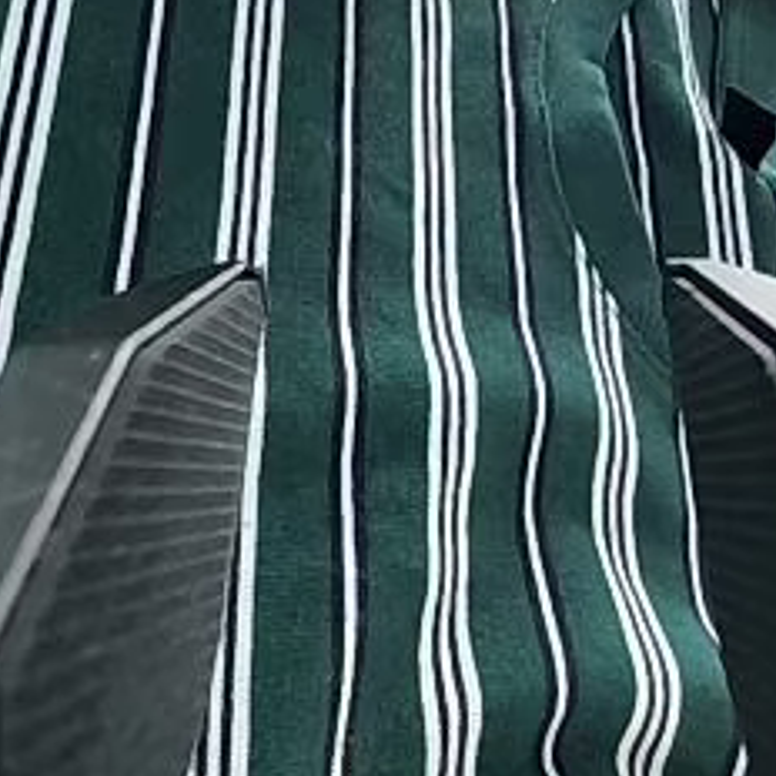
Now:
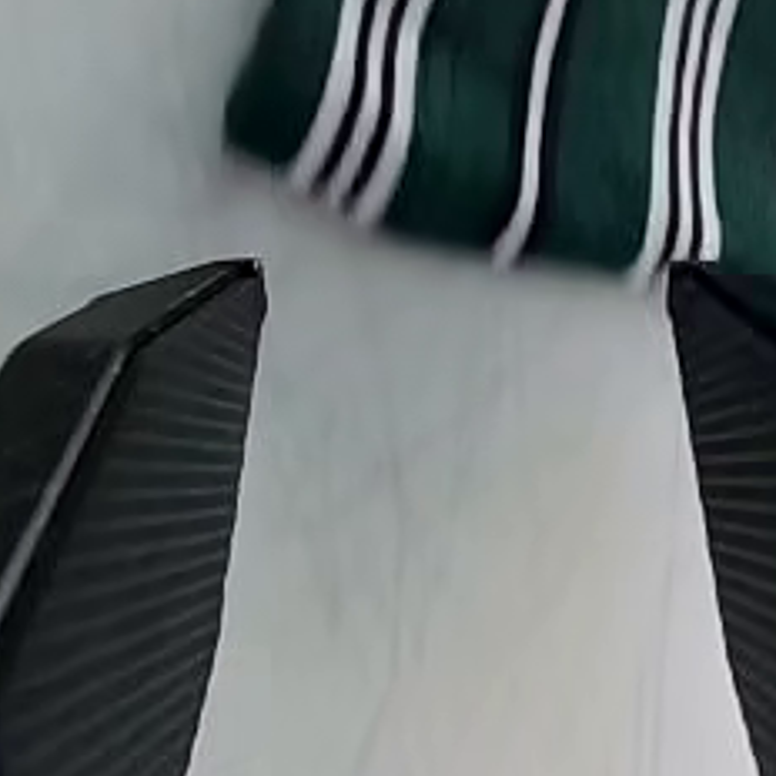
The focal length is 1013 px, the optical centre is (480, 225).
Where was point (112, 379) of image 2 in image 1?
on the gripper
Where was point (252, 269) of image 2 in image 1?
on the gripper
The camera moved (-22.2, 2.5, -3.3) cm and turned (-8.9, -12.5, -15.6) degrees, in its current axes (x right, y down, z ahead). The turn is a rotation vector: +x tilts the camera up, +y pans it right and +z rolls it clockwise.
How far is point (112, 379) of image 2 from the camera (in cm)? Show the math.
In image 1: it moves with the camera, so can't triangulate
Estimated depth ~ 6.8 cm
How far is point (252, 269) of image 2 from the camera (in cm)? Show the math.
In image 1: it moves with the camera, so can't triangulate
Estimated depth ~ 9.2 cm
